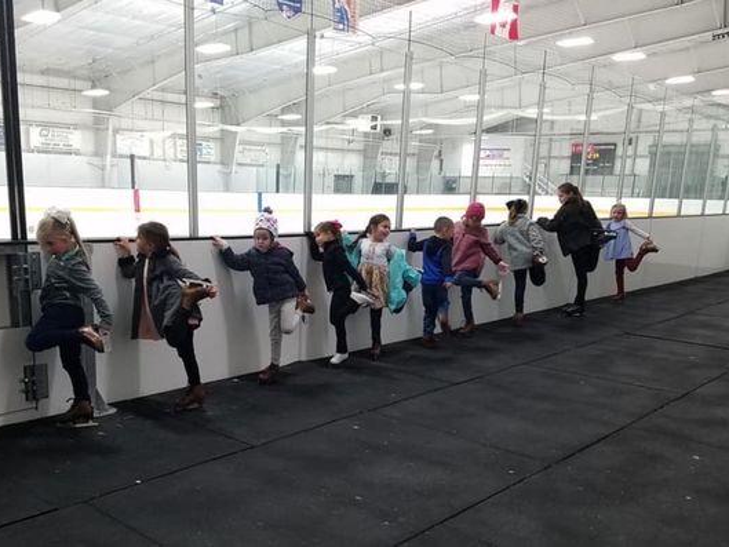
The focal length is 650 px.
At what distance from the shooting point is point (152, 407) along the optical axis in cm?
434

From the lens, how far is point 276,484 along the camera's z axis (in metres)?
3.27

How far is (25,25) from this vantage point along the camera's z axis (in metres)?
4.21

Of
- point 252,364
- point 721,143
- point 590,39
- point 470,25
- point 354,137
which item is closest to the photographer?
point 252,364

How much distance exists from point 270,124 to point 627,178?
6055 mm

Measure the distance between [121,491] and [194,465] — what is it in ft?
1.36

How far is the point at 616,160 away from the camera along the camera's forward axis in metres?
10.1

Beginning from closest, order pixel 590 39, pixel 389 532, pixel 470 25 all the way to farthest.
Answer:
pixel 389 532, pixel 470 25, pixel 590 39

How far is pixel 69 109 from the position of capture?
649cm

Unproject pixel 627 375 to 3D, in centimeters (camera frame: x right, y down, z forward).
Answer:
(222, 86, 548)

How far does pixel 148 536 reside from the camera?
274cm

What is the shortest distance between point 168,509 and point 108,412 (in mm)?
1437

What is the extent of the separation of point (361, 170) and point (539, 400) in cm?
409

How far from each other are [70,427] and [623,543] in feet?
10.2

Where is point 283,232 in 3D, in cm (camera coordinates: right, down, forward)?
(-70, -36, 568)

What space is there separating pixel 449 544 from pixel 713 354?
465 centimetres

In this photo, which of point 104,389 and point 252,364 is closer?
point 104,389

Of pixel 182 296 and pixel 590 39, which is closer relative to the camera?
pixel 182 296

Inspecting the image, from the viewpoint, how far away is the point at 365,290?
5539mm

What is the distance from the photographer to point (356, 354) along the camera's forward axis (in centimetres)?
590

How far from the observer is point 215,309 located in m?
4.94

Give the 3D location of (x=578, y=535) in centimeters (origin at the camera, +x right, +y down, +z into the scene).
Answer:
(94, 115, 286)
